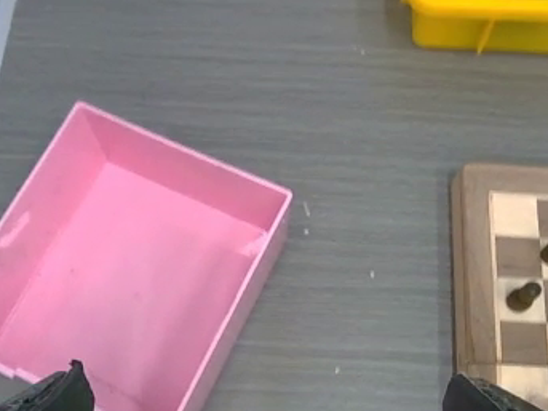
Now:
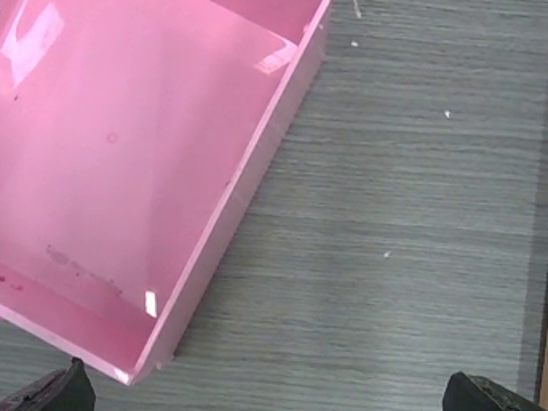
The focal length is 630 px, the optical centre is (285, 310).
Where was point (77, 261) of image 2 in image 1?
[111, 382]
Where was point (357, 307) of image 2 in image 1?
[317, 410]
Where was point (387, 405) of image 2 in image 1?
out of view
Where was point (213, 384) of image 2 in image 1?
out of view
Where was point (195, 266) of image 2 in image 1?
[205, 369]
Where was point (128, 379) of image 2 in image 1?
out of view
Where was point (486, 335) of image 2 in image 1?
out of view
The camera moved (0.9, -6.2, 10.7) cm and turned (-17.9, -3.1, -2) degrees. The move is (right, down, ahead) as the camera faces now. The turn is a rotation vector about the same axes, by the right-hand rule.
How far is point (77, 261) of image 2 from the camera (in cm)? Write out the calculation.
Same point in image 1: (111, 382)
Lens distortion: small
With the camera's turn undone = (111, 382) rotated by (17.9, 3.1, 2) degrees = (146, 178)
Shift in y = 178 - 261 = -83 px
Pixels from centre = 178 - 310 = -132 px
Depth = (focal length * move down - pixels from centre * move ahead) / shift = (630 * (-6.2) - (-132) * 10.7) / (-83) = (-3906 - (-1412.4)) / (-83) = -2493.6 / (-83) = 30.0 cm
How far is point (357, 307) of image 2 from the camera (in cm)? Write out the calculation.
Same point in image 1: (317, 410)
Lens distortion: small
With the camera's turn undone = (317, 410) rotated by (17.9, 3.1, 2) degrees = (351, 213)
Shift in y = 213 - 307 = -94 px
Pixels from centre = 213 - 310 = -97 px
Depth = (focal length * move down - pixels from centre * move ahead) / shift = (630 * (-6.2) - (-97) * 10.7) / (-94) = (-3906 - (-1037.9)) / (-94) = -2868.1 / (-94) = 30.5 cm
